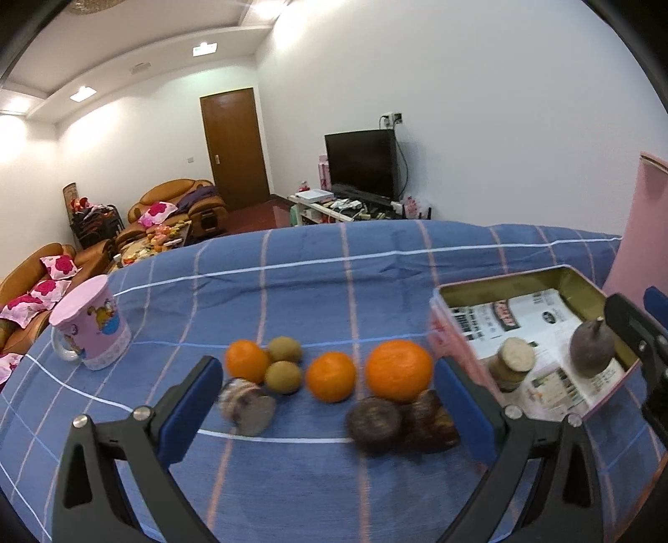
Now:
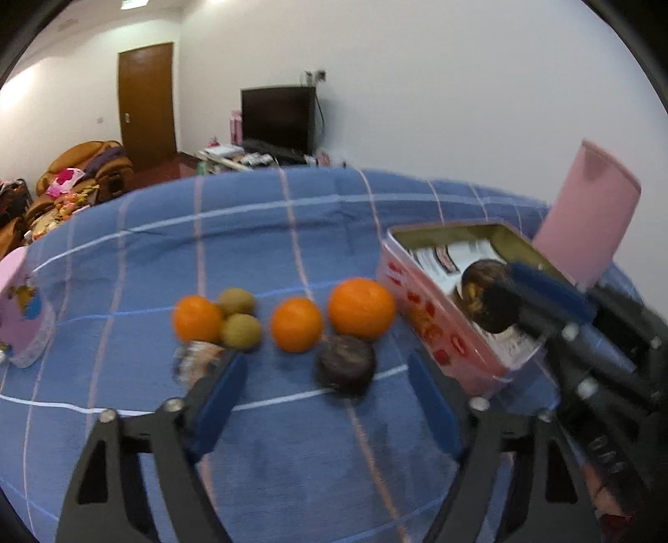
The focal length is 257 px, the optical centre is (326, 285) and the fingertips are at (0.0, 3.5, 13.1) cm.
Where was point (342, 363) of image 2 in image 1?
[366, 424]
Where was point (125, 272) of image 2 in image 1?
[195, 310]
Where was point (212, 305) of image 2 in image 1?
[260, 350]
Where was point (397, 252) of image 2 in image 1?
[441, 313]
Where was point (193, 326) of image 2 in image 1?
[240, 366]
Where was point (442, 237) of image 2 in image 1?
[505, 287]
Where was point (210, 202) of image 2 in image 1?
[275, 255]
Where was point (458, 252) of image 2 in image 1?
[520, 304]
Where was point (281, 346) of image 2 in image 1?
[315, 393]
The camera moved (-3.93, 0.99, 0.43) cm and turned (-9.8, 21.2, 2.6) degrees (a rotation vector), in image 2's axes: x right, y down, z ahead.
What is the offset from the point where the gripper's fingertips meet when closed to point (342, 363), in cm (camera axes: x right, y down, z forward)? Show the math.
Same point in image 1: (366, 424)
Lens distortion: large, but it has little effect on this depth
Corrected for the turn = (366, 424) rotated by (9.8, -21.2, -2.6) degrees = (275, 372)
Shift in x = 275 − 342 = -67 px
Pixels from centre = 275 − 326 = -51 px
Depth = (focal length × move right − pixels from centre × move ahead) / shift = (257 × (-3.93) − (-51) × 0.43) / (-67) = (-1010.01 − (-21.93)) / (-67) = -988.08 / (-67) = 14.7 cm
Right of the camera = (x − centre x) × depth / focal length = (342 − 326) × 14.7 / 257 = 0.9 cm
Down from the camera = (y − centre y) × depth / focal length = (363 − 285) × 14.7 / 257 = 4.5 cm
From the fingertips = (right, down, depth) − fingertips = (0.9, 4.5, 14.7) − (0.0, 3.5, 13.1) = (0.9, 1.0, 1.6) cm
Between the fingers? maybe
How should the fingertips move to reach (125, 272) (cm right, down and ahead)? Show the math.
Same point in image 1: (195, 310)
Lens distortion: too large to triangulate
Depth by eye ≈ 19.5 cm
Right of the camera ≈ -19.8 cm
Down from the camera ≈ -1.3 cm
From the fingertips = (right, down, depth) − fingertips = (-19.8, -1.3, 19.5) − (0.0, 3.5, 13.1) = (-19.8, -4.8, 6.4) cm
Between the fingers? no
